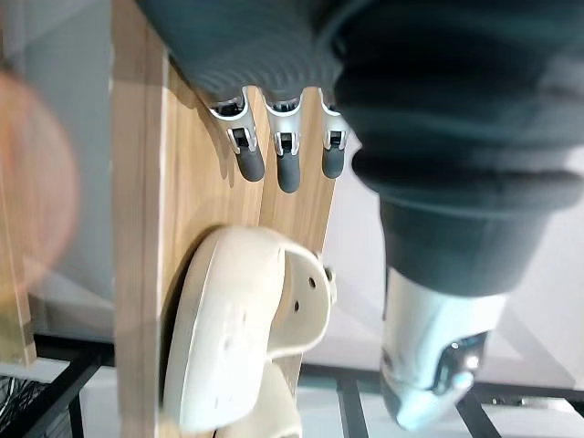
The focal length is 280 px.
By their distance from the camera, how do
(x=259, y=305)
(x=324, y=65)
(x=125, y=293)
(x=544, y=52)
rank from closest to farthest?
(x=544, y=52), (x=324, y=65), (x=125, y=293), (x=259, y=305)

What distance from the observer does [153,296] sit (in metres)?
0.084

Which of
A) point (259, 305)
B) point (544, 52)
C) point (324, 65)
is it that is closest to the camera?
point (544, 52)

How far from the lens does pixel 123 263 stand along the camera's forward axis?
0.081 m

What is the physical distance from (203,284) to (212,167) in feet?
0.148

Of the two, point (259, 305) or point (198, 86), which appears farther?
point (259, 305)

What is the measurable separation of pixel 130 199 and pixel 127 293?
29 millimetres

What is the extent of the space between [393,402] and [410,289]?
0.046 m

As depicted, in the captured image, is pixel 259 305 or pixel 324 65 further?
pixel 259 305

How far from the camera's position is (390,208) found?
0.199ft

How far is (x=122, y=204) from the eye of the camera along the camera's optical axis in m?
0.077

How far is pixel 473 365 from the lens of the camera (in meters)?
0.062

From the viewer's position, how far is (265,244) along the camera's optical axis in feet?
0.390

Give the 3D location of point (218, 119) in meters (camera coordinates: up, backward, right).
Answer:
(0.038, -0.097, -0.028)

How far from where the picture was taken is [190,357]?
8.7 centimetres

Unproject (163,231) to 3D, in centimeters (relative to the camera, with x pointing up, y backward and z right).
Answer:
(-0.1, -8.0, -3.9)

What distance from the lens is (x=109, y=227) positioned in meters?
0.334

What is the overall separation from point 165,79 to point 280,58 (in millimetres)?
28

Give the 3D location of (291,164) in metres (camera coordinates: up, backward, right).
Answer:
(0.033, -0.146, -0.004)

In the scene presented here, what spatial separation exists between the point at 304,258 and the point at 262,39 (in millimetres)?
144

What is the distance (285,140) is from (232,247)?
0.187ft

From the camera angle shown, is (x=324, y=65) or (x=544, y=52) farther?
(x=324, y=65)

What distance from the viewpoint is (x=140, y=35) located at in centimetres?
6.1
